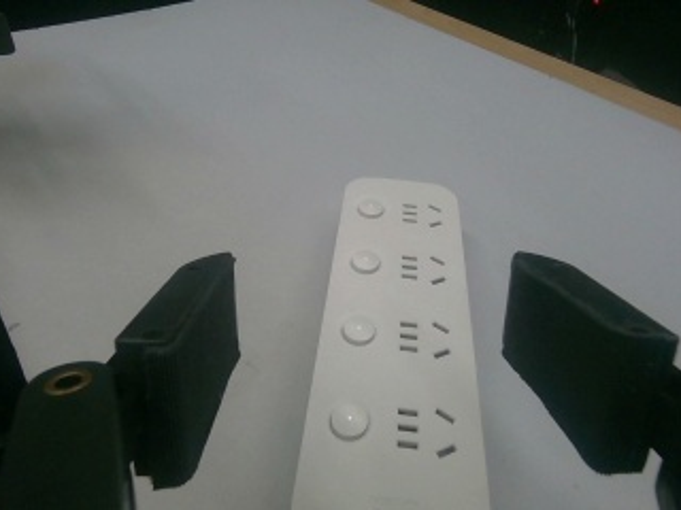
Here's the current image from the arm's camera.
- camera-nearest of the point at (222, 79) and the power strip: power strip
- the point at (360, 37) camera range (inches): 20.5
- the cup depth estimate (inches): not in view
